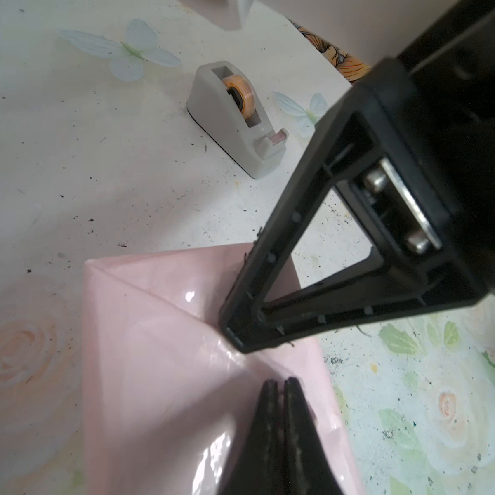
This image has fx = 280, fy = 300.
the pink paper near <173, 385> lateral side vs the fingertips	left
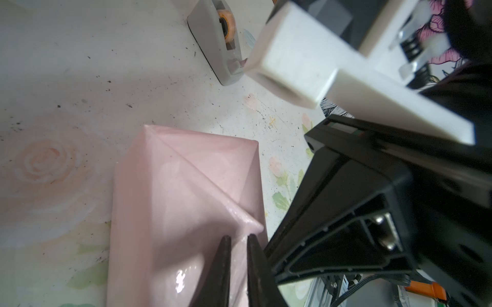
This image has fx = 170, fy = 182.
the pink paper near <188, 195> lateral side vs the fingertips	left
